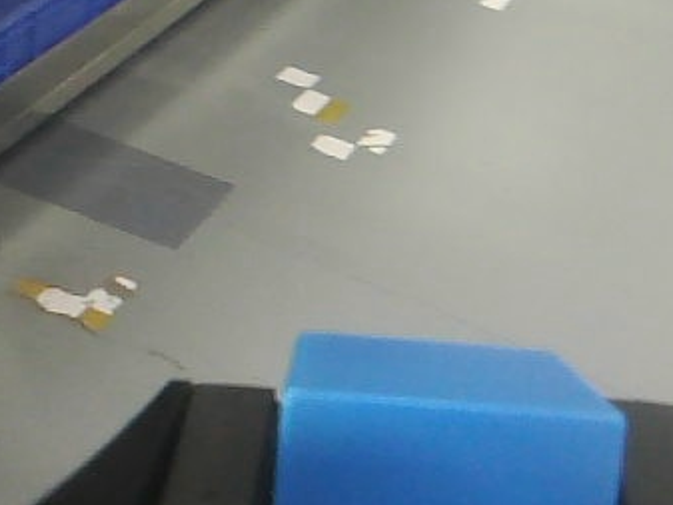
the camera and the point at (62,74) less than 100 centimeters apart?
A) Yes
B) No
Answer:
B) No
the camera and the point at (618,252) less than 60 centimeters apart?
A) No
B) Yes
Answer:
A) No
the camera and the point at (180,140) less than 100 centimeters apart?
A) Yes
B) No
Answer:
B) No
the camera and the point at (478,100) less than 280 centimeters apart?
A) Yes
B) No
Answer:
A) Yes
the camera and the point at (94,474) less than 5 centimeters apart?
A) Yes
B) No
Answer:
B) No
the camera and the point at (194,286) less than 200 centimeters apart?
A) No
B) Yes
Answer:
B) Yes
